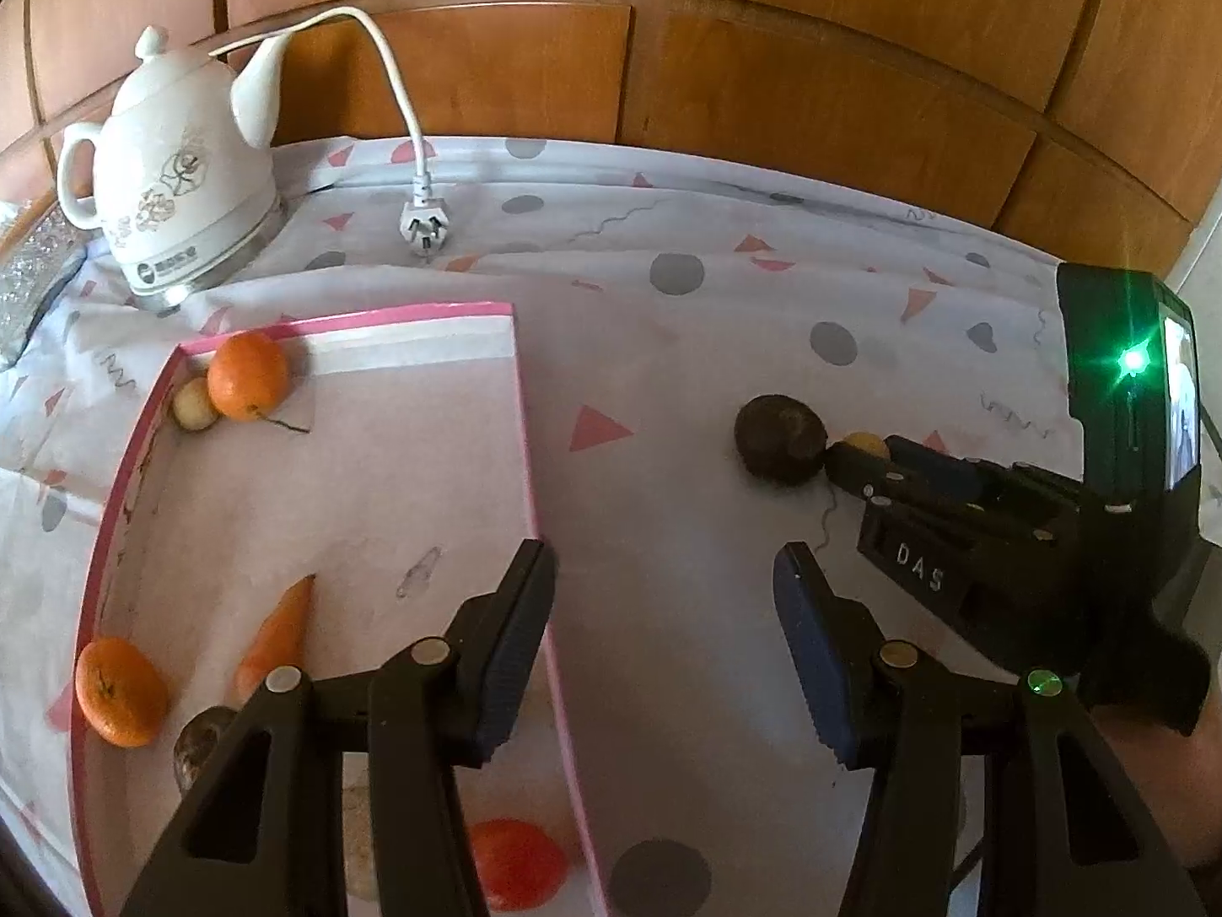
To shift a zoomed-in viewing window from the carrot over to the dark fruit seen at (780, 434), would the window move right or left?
right
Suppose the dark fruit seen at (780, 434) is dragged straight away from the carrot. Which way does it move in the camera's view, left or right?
right
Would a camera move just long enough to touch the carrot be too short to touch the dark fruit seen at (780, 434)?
yes
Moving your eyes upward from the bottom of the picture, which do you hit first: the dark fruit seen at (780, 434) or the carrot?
the carrot
